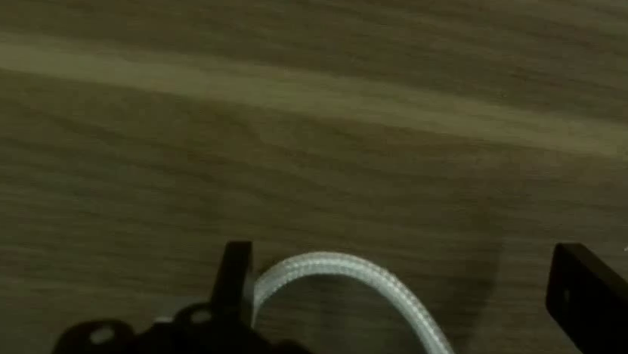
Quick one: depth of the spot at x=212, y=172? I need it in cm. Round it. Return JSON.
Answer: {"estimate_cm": 16}
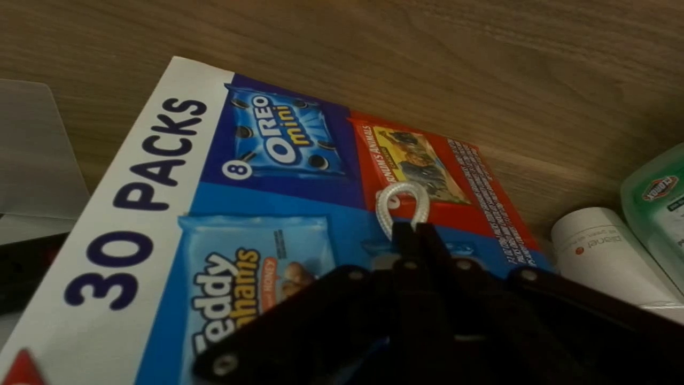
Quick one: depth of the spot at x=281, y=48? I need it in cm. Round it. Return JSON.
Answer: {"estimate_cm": 26}
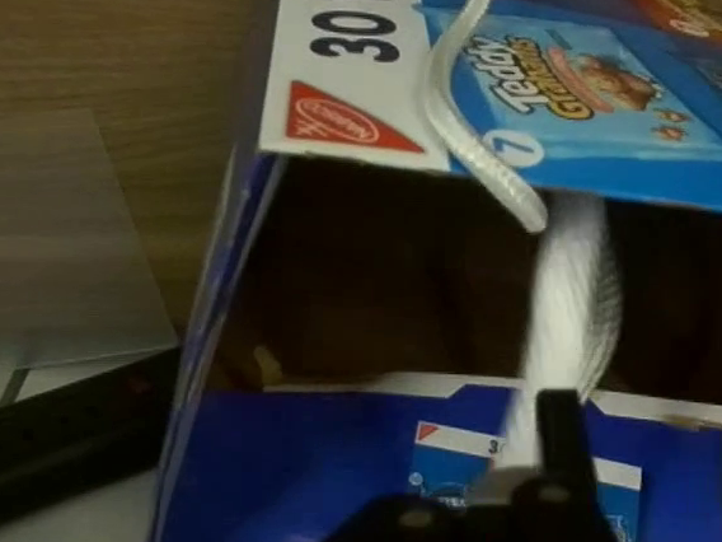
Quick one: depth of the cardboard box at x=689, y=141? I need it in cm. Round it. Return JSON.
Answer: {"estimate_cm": 21}
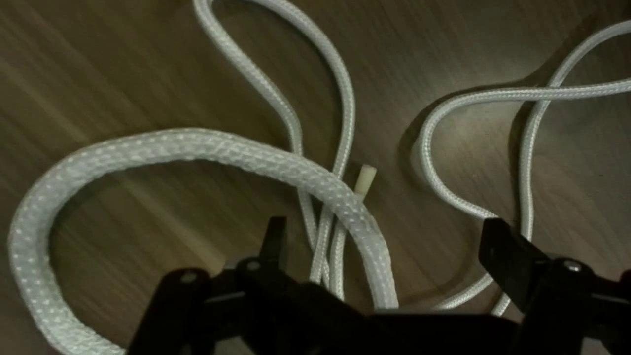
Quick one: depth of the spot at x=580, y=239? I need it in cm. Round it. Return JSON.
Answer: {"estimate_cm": 23}
